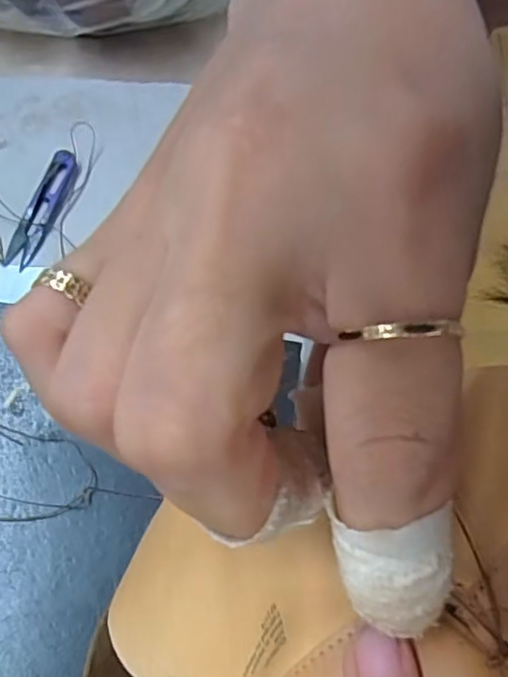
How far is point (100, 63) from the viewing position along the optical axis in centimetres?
55.4

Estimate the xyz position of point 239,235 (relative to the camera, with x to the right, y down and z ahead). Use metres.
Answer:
(-0.003, -0.013, 0.090)

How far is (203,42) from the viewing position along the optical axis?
57.9 centimetres

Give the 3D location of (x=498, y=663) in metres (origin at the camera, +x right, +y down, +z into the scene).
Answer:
(0.050, 0.068, 0.121)

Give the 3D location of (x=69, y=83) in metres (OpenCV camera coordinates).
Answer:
(-0.153, -0.196, 0.525)

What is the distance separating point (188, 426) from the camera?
74 mm

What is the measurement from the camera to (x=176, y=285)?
0.085 m

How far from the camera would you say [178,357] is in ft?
0.255

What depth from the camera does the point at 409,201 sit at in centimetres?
9.0

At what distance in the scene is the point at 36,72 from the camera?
533 mm

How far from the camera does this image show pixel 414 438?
0.089 metres

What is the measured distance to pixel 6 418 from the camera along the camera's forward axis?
369 millimetres
